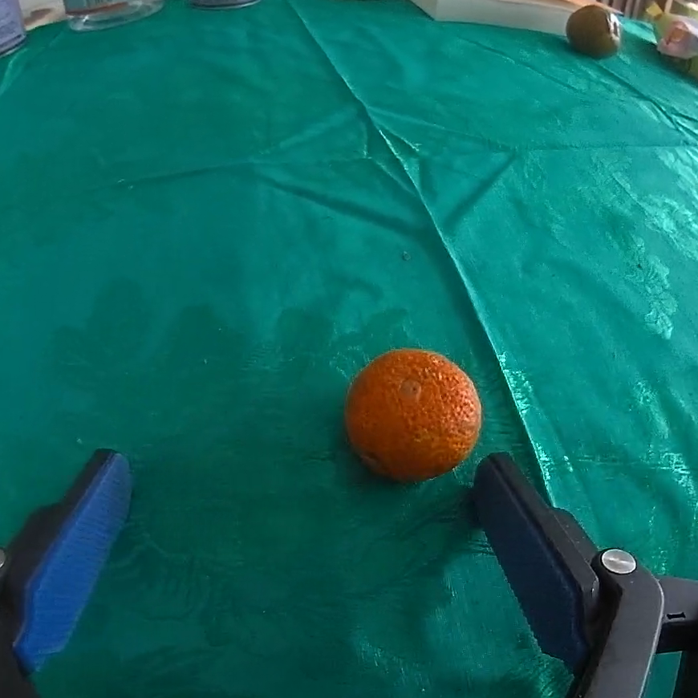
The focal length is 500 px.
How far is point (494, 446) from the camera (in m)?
0.121
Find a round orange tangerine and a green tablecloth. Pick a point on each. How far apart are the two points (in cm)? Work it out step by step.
Round orange tangerine: at (411, 415), depth ~ 10.4 cm
Green tablecloth: at (225, 213), depth ~ 17.7 cm
Gap in the image plane ~ 7.9 cm
Depth gap = 17.7 - 10.4 = 7.3 cm
Distance = sqrt(gap in the image plane**2 + depth gap**2) = sqrt(7.9**2 + 7.3**2) = 10.8 cm
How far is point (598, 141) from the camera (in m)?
0.221
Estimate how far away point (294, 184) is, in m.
0.187
